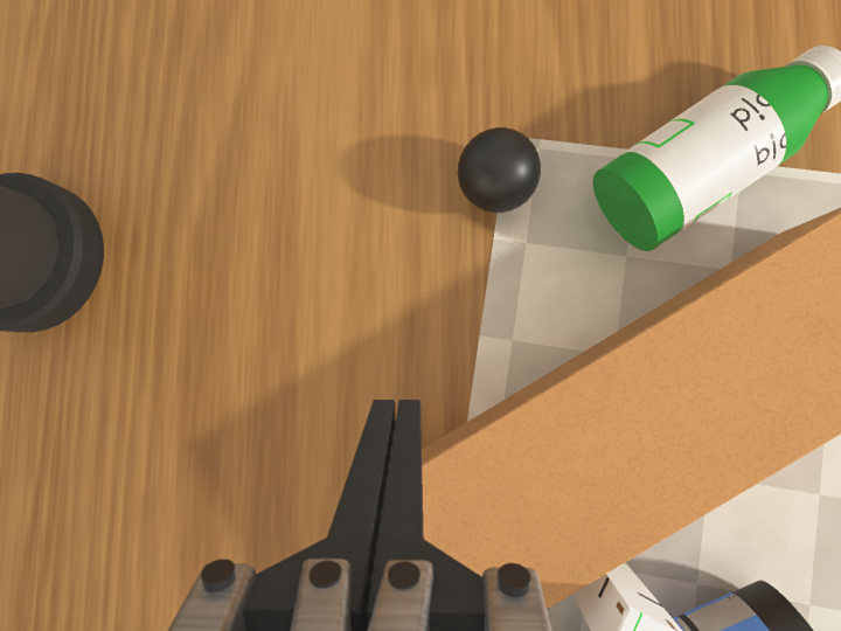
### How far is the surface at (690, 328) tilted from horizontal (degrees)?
About 0°.

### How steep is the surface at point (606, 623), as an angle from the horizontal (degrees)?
About 90°.

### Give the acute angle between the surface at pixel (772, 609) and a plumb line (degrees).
About 24°.

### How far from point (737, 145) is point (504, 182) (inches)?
About 4 in.

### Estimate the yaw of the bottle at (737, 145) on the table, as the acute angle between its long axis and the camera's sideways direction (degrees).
About 34°.

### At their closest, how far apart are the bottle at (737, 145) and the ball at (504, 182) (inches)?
About 1 in.

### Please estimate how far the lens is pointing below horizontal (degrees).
About 83°.

